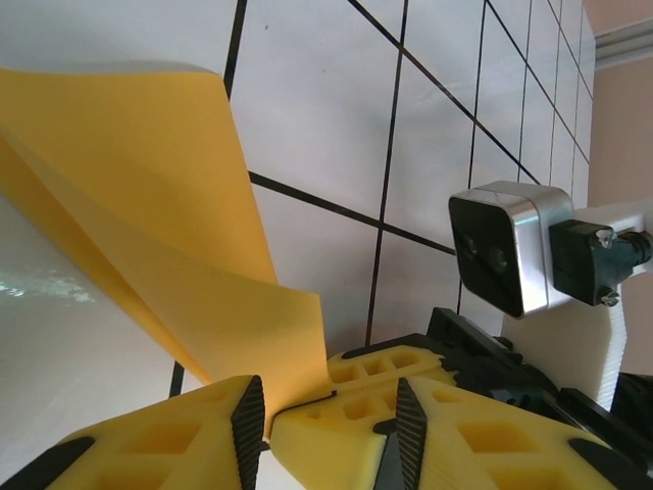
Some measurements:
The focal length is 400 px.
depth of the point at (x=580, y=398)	0.134 meters
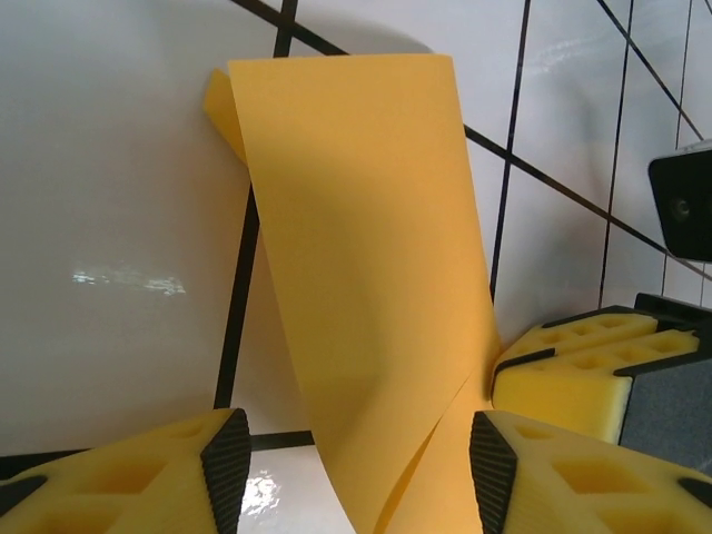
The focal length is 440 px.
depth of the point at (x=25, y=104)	0.074 meters
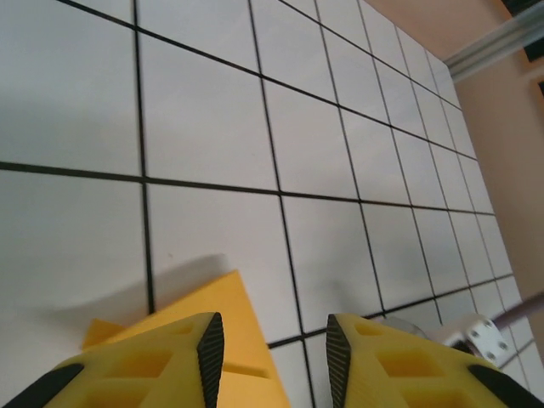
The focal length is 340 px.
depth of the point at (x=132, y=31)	0.204 meters
